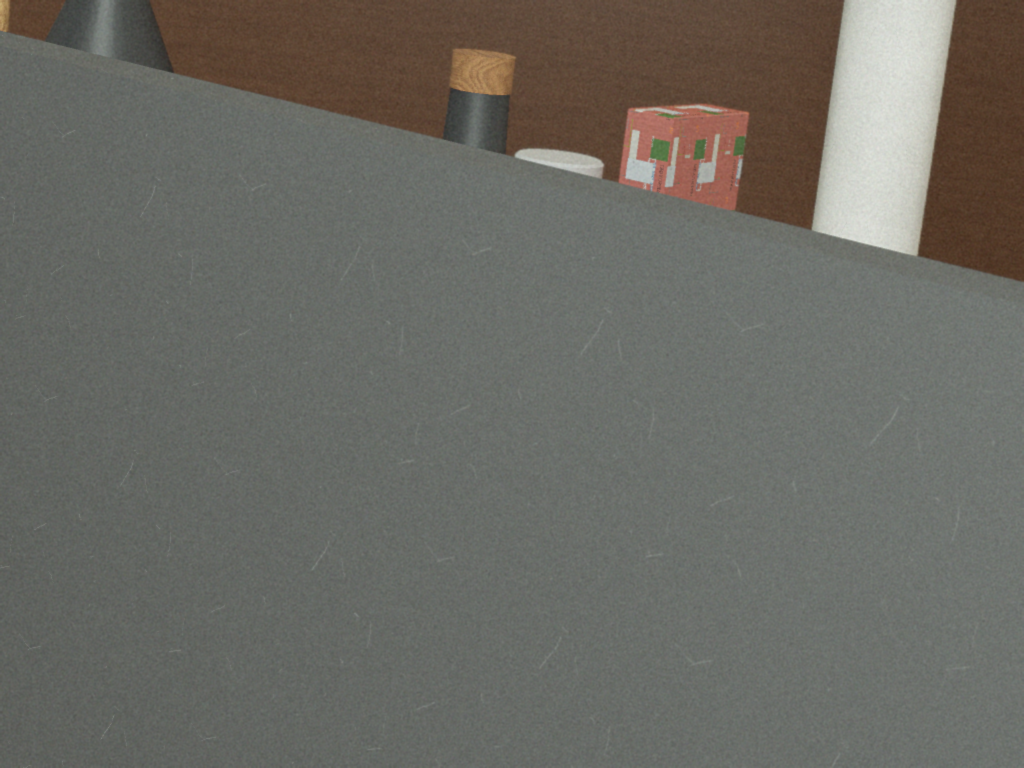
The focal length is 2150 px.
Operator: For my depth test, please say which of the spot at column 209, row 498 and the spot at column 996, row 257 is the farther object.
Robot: spot at column 996, row 257
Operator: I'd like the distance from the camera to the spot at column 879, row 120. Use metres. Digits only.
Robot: 0.908
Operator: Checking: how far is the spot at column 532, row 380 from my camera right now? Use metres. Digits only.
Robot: 0.450
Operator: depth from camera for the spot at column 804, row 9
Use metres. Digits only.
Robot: 4.025
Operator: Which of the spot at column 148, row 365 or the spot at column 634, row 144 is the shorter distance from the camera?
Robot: spot at column 148, row 365
